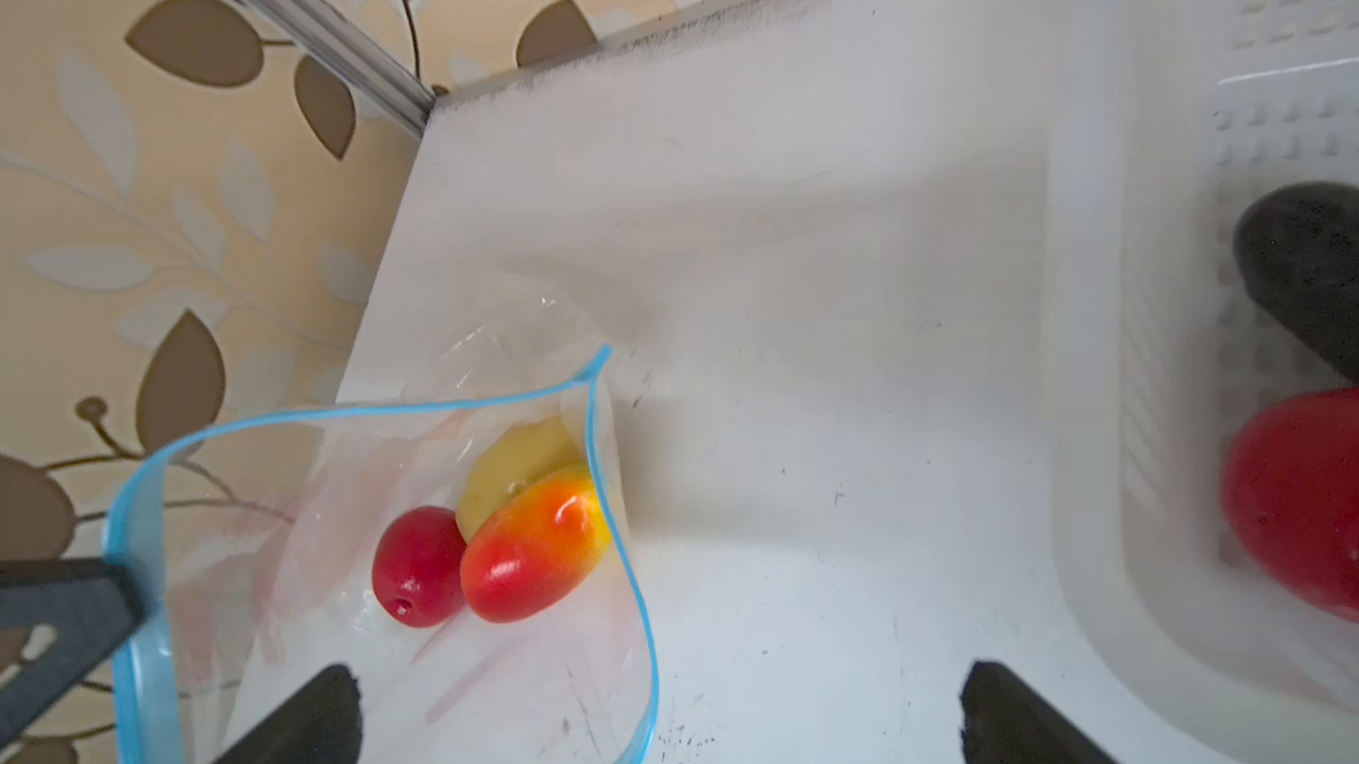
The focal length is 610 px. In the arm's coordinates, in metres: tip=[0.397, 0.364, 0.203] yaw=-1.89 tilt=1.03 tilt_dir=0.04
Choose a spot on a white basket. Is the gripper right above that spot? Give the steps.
White basket: at (1285, 42)
Going straight down, the gripper lands at: (900, 686)
Error right in the picture ≈ 0.184 m
Error up in the picture ≈ 0.204 m
Picture right, in the arm's axes = (cos(yaw), sin(yaw)) = (cos(-1.89), sin(-1.89)) = (-0.314, -0.949)
Picture up, in the arm's axes = (-sin(yaw), cos(yaw)) = (0.949, -0.314)
Move = error right · picture right + error up · picture up = 0.184 · (-0.314, -0.949) + 0.204 · (0.949, -0.314) = (0.136, -0.239) m
Target = tip + move = (0.397, 0.364) + (0.136, -0.239) = (0.533, 0.125) m
Distance to move = √(0.136² + (-0.239)²) = 0.275 m
Lined up (within 0.02 m)? 0.275 ≥ 0.02, so no
